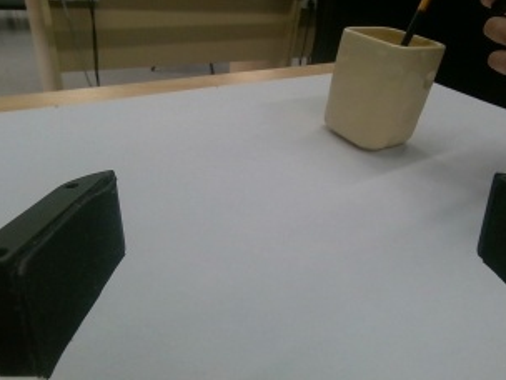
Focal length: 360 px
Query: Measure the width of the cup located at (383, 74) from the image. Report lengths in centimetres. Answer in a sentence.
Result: From the image, the width of the cup located at (383, 74) is estimated at 9.8 cm.
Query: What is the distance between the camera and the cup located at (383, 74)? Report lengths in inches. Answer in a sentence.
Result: The camera is separated from the cup located at (383, 74) by 13.4 in.
